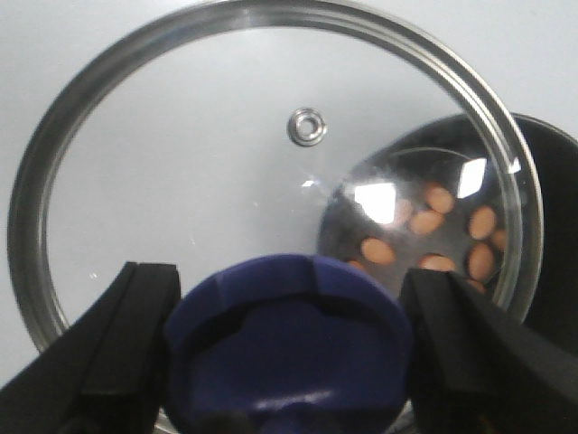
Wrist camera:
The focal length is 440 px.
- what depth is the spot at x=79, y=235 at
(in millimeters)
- approx. 314 millimeters
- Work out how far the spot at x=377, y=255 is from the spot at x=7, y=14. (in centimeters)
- approx. 31.4 centimeters
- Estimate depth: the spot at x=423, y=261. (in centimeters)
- approx. 32.4 centimeters
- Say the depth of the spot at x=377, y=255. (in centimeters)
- approx. 31.9 centimeters
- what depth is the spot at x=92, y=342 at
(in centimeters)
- approx. 8.3 centimeters
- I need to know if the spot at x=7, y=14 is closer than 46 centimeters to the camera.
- yes
